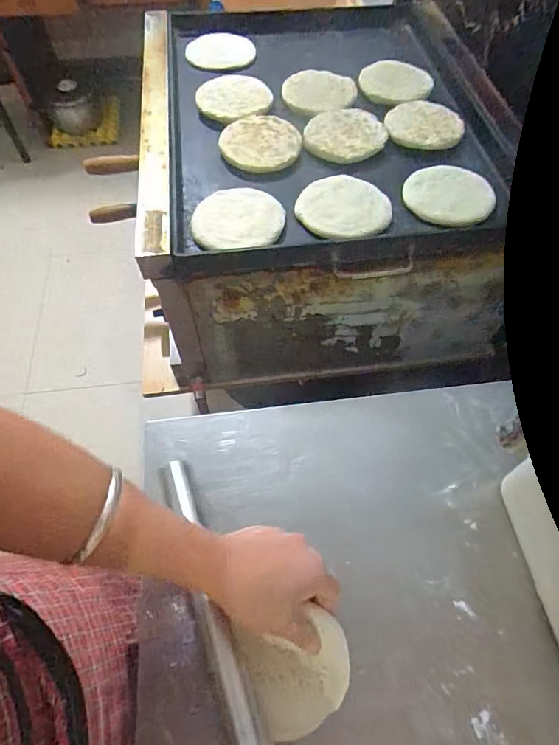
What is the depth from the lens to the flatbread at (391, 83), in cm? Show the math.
Edge pixels: (360, 90), (429, 74)
Real size across the view ≈ 12.4 cm
Size in pixels = √((429 − 360)² + (90 − 74)²) = 71 px
Focal length ≈ 440 px
Depth = focal length × real size / size in pixels = 440 × 12.4 / 71 = 76.8 cm
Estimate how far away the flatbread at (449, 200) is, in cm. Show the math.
Edge pixels: (401, 196), (495, 196)
Real size across the view ≈ 13.7 cm
Size in pixels = 495 − 401 = 94 px
Depth = focal length × real size / size in pixels = 440 × 13.7 / 94 = 64.1 cm
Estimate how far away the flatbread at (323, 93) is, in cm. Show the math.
Edge pixels: (282, 99), (354, 82)
Real size across the view ≈ 12.7 cm
Size in pixels = √((354 − 282)² + (99 − 82)²) = 74 px
Depth = focal length × real size / size in pixels = 440 × 12.7 / 74 = 75.5 cm
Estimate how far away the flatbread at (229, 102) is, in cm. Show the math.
Edge pixels: (197, 108), (270, 88)
Real size across the view ≈ 12.5 cm
Size in pixels = √((270 − 197)² + (108 − 88)²) = 76 px
Depth = focal length × real size / size in pixels = 440 × 12.5 / 76 = 72.4 cm
